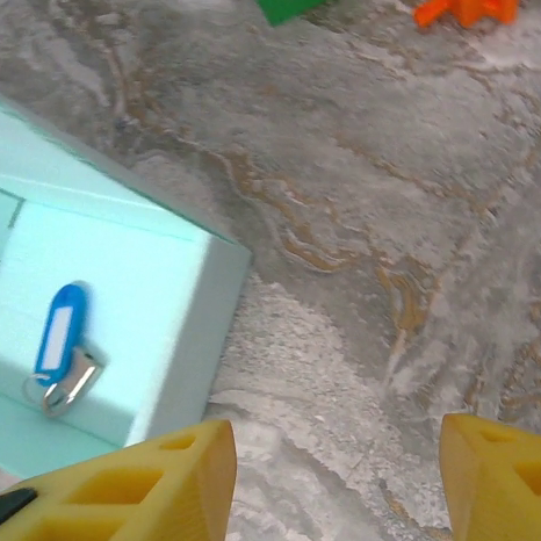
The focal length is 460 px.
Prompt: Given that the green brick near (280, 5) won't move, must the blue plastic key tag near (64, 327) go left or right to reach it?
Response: right

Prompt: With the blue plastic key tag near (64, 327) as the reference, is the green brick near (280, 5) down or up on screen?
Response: up

